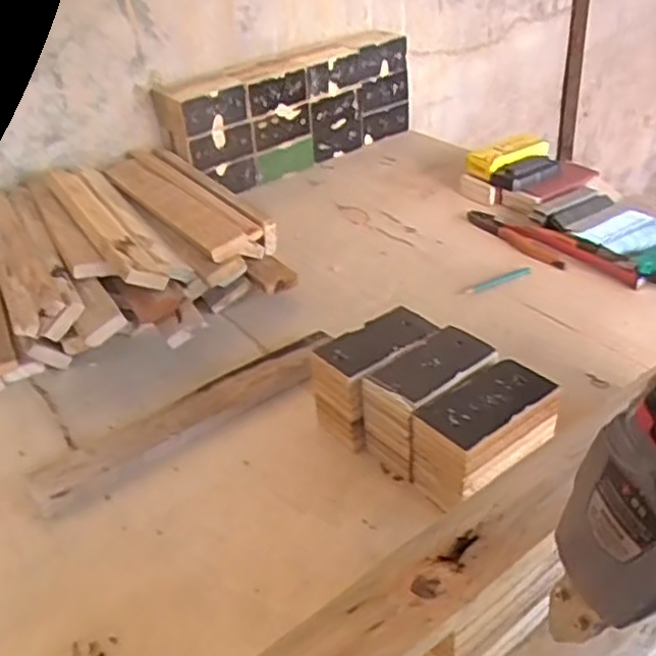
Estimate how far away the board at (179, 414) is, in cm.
70.9
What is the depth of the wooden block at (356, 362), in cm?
67.7
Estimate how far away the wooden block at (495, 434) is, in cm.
60.9
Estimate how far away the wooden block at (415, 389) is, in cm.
64.5
